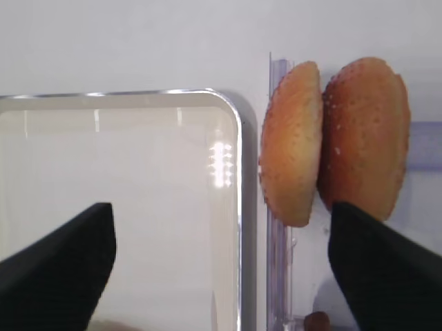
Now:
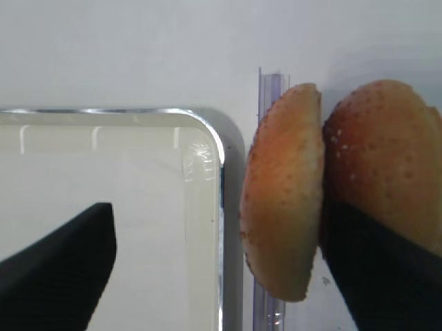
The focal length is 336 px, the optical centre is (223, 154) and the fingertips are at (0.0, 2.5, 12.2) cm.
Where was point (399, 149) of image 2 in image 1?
[371, 102]
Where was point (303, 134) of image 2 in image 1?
[308, 94]
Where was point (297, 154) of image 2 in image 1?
[303, 109]
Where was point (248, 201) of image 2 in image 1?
[267, 147]
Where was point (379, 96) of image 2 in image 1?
[360, 67]
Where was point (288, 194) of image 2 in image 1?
[297, 137]
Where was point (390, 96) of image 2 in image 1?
[367, 67]
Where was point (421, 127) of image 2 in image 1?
[388, 87]
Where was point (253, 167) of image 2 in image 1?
[270, 122]
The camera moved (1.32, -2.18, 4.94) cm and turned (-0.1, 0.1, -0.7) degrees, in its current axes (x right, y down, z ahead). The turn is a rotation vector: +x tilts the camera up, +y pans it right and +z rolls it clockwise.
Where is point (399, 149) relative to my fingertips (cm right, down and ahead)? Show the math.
Match in image 1: (371, 102)
Lens distortion: small
With the camera's turn undone = (371, 102) rotated by (0.1, -0.1, 0.7) degrees = (371, 103)
Parallax in y = 103 - 149 = -46 px
Pixels from centre = 103 - 154 = -51 px
Depth = (focal length · move down - pixels from centre · move ahead) / parallax = (336 · (-2.18) - (-51) · 4.94) / (-46) = (-732.48 - (-251.94)) / (-46) = -480.54 / (-46) = 10.4 cm
Right of the camera = (x - centre x) · depth / focal length = (399 - 223) · 10.4 / 336 = 5.4 cm
Down from the camera = (y - centre y) · depth / focal length = (149 - 154) · 10.4 / 336 = -0.2 cm
Offset = (right, down, depth) - fingertips = (5.4, -0.2, 10.4) - (0.0, 2.5, 12.2) = (5.4, -2.7, -1.8) cm
Would the fingertips close on that exact spot? no
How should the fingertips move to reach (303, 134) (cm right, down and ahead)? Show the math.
Match in image 1: (308, 94)
Lens distortion: small
With the camera's turn undone = (308, 94) rotated by (0.1, -0.1, 0.7) degrees = (308, 94)
Parallax in y = 94 - 134 = -40 px
Pixels from centre = 94 - 154 = -60 px
Depth = (focal length · move down - pixels from centre · move ahead) / parallax = (336 · (-2.18) - (-60) · 4.94) / (-40) = (-732.48 - (-296.4)) / (-40) = -436.08 / (-40) = 10.9 cm
Right of the camera = (x - centre x) · depth / focal length = (303 - 223) · 10.9 / 336 = 2.6 cm
Down from the camera = (y - centre y) · depth / focal length = (134 - 154) · 10.9 / 336 = -0.6 cm
Offset = (right, down, depth) - fingertips = (2.6, -0.6, 10.9) - (0.0, 2.5, 12.2) = (2.6, -3.1, -1.3) cm
Would the fingertips close on that exact spot? no
